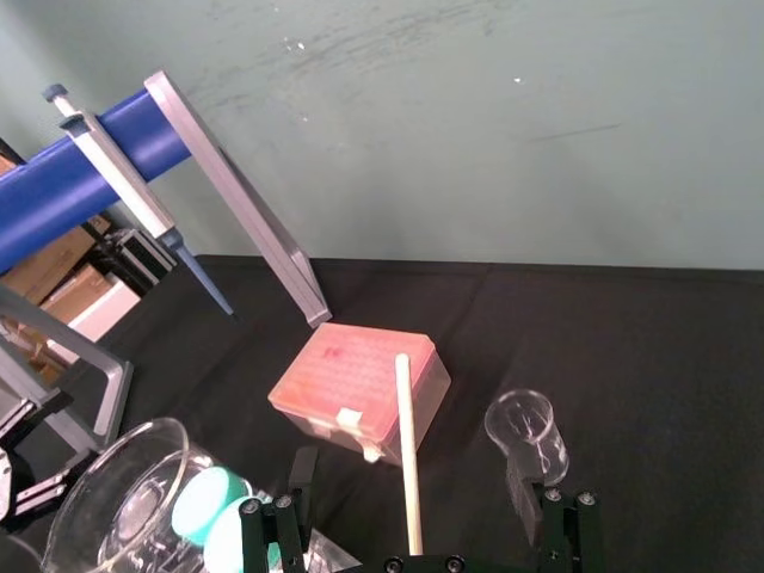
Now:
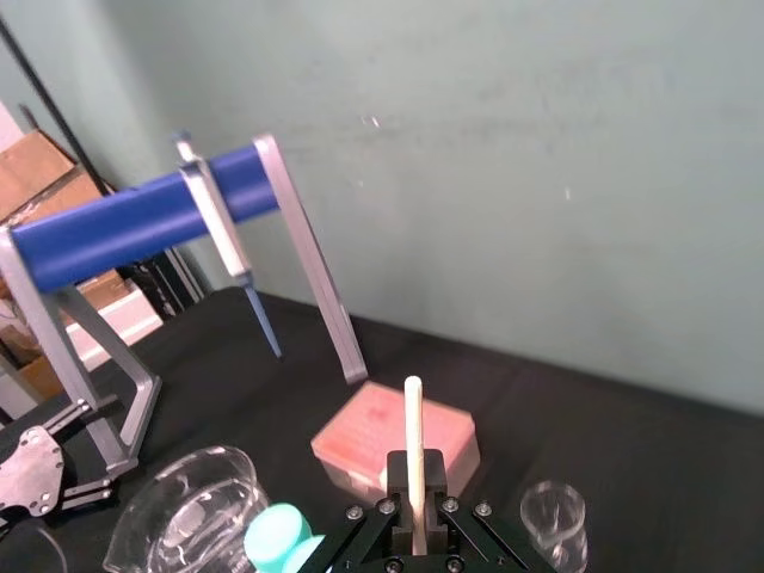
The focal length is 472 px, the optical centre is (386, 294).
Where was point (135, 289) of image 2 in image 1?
[117, 282]
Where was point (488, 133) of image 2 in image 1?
[420, 29]
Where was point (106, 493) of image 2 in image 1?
[60, 490]
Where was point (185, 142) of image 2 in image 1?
[62, 97]
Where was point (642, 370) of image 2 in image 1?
[630, 258]
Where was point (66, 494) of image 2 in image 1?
[18, 498]
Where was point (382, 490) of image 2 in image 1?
[343, 430]
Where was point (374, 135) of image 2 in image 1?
[304, 61]
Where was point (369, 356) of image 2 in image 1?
[330, 296]
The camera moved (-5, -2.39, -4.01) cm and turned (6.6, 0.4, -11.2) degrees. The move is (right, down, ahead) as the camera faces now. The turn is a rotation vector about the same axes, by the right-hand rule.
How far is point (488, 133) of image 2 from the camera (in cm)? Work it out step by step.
Same point in image 1: (420, 29)
Lens distortion: small
With the camera's turn undone = (420, 29) rotated by (-6.6, -0.4, 11.2) degrees = (458, 107)
Shift in x = 458 - 488 = -30 px
Pixels from centre = 458 - 386 = 72 px
Depth = (focal length × move right - pixels from centre × move ahead) / shift = (472 × (-5) - 72 × (-4.01)) / (-30) = (-2360 - (-288.72)) / (-30) = -2071.28 / (-30) = 69.0 cm
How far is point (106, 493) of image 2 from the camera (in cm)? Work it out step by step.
Same point in image 1: (60, 490)
Lens distortion: small
With the camera's turn undone = (60, 490) rotated by (-6.6, -0.4, 11.2) degrees = (0, 485)
Shift in x = 0 - 106 = -106 px
Pixels from centre = 0 - 386 = -386 px
Depth = (focal length × move right - pixels from centre × move ahead) / shift = (472 × (-5) - (-386) × (-4.01)) / (-106) = (-2360 - 1547.86) / (-106) = -3907.86 / (-106) = 36.9 cm
